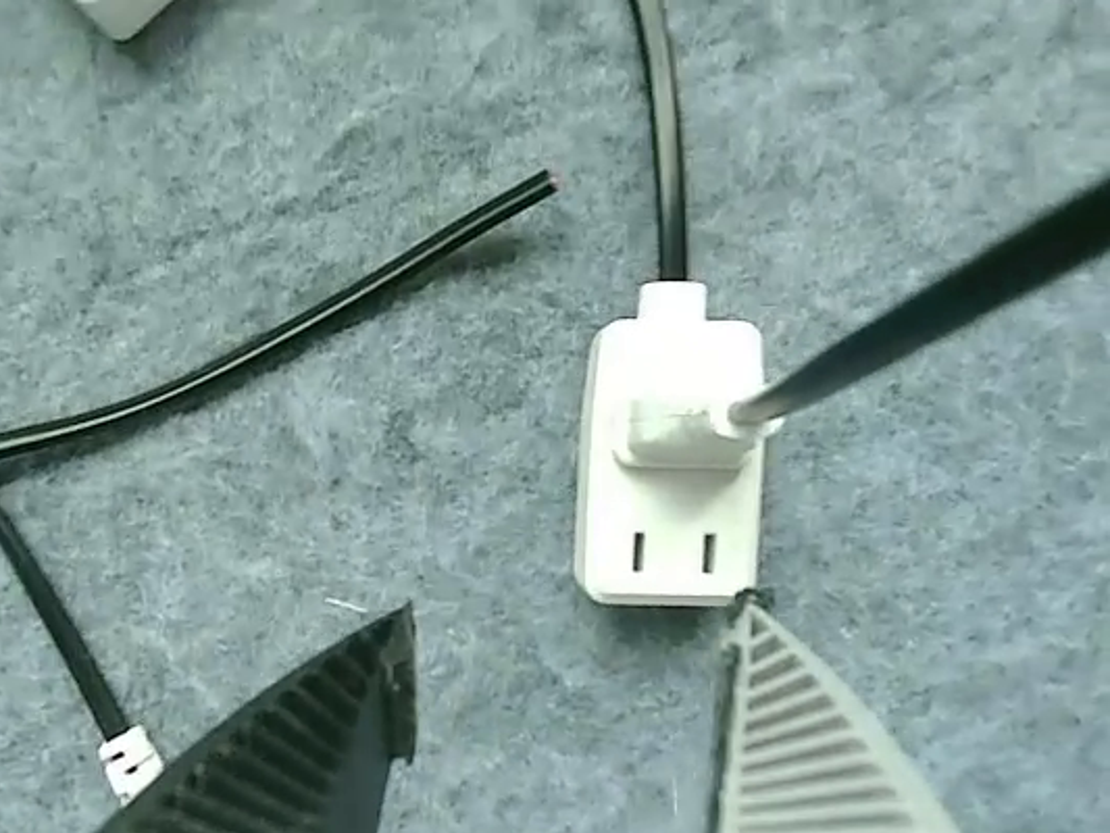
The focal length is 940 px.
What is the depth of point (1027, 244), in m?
0.062
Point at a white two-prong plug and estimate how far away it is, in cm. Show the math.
Position in the image: (667, 469)
Edges: (668, 604), (686, 282)
Size in pixels = √((686 − 668)² + (604 − 282)²) = 323 px
Actual size ≈ 5.7 cm
Depth = focal length × actual size / size in pixels = 940 × 5.7 / 323 = 16.6 cm
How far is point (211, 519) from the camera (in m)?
0.180
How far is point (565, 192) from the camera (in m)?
0.176
